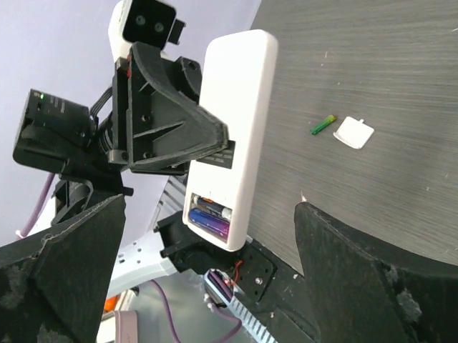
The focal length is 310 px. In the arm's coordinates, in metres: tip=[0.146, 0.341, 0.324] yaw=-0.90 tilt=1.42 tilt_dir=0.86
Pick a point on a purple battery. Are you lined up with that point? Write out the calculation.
Purple battery: at (200, 218)
Going straight down, the gripper lands at: (437, 269)
Offset right in the picture ≈ -0.047 m
Offset up in the picture ≈ 0.012 m
Picture right, in the arm's axes = (cos(yaw), sin(yaw)) = (cos(-0.90), sin(-0.90)) = (0.622, -0.783)
Picture up, in the arm's axes = (-sin(yaw), cos(yaw)) = (0.783, 0.622)
Move = offset right × picture right + offset up × picture up = -0.047 × (0.622, -0.783) + 0.012 × (0.783, 0.622) = (-0.020, 0.044) m
Target = tip + move = (0.146, 0.341) + (-0.020, 0.044) = (0.126, 0.385) m
Length of the move = √((-0.020)² + 0.044²) = 0.048 m
Lined up (within 0.02 m)? 0.048 ≥ 0.02, so no
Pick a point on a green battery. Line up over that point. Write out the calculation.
Green battery: at (331, 118)
Going straight down, the gripper lands at: (437, 269)
Offset right in the picture ≈ -0.073 m
Offset up in the picture ≈ 0.226 m
Picture right, in the arm's axes = (cos(yaw), sin(yaw)) = (cos(-0.90), sin(-0.90)) = (0.622, -0.783)
Picture up, in the arm's axes = (-sin(yaw), cos(yaw)) = (0.783, 0.622)
Move = offset right × picture right + offset up × picture up = -0.073 × (0.622, -0.783) + 0.226 × (0.783, 0.622) = (0.132, 0.198) m
Target = tip + move = (0.146, 0.341) + (0.132, 0.198) = (0.278, 0.539) m
Length of the move = √(0.132² + 0.198²) = 0.238 m
Lined up before moving (within 0.02 m)? 0.238 ≥ 0.02, so no
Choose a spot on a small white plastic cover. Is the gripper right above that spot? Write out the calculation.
Small white plastic cover: at (354, 132)
Going straight down, the gripper lands at: (437, 269)
Offset right in the picture ≈ -0.049 m
Offset up in the picture ≈ 0.193 m
Picture right, in the arm's axes = (cos(yaw), sin(yaw)) = (cos(-0.90), sin(-0.90)) = (0.622, -0.783)
Picture up, in the arm's axes = (-sin(yaw), cos(yaw)) = (0.783, 0.622)
Move = offset right × picture right + offset up × picture up = -0.049 × (0.622, -0.783) + 0.193 × (0.783, 0.622) = (0.121, 0.158) m
Target = tip + move = (0.146, 0.341) + (0.121, 0.158) = (0.267, 0.499) m
Length of the move = √(0.121² + 0.158²) = 0.199 m
Lined up (within 0.02 m)? 0.199 ≥ 0.02, so no
